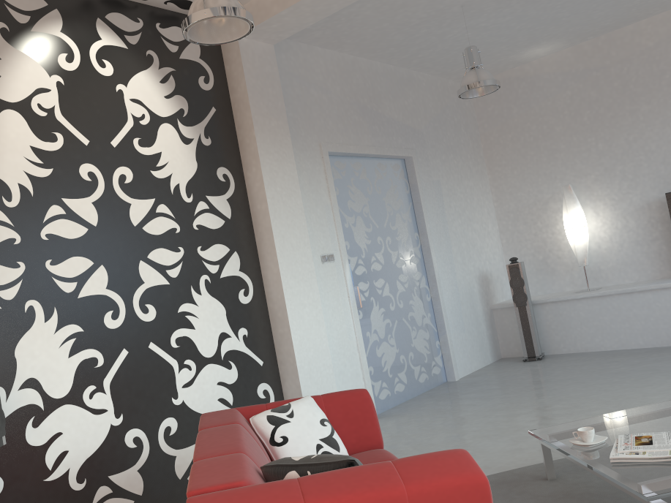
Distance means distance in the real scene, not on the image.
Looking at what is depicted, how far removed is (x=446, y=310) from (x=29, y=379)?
4534 millimetres

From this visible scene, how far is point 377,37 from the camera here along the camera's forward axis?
617 cm

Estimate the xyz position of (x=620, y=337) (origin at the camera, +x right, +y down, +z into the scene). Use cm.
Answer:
(307, 93, 698)

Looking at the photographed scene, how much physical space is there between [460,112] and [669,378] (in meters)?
4.14

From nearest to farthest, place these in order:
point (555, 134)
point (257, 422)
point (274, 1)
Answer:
point (257, 422) → point (274, 1) → point (555, 134)

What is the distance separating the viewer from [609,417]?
3.53m

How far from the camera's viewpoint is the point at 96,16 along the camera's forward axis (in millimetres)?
4333

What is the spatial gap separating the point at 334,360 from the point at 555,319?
3142mm

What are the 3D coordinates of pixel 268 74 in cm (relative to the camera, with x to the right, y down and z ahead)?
(-54, -143, 523)

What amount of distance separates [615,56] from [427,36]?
2.46 m

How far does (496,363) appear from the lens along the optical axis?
298 inches

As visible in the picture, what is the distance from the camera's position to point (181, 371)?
4378 millimetres

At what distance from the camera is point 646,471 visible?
2.67 meters

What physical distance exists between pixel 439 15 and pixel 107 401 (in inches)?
170

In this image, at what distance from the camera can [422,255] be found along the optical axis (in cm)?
708

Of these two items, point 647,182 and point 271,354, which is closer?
point 271,354

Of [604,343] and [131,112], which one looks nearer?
[131,112]

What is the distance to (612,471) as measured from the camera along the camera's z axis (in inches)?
108

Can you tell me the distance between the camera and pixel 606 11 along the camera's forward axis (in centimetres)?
661

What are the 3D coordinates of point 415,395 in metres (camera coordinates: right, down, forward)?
(0.81, 1.45, 6.54)

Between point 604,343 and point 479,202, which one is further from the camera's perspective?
point 479,202

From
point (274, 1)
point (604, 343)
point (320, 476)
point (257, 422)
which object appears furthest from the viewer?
point (604, 343)

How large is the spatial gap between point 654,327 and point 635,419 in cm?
378
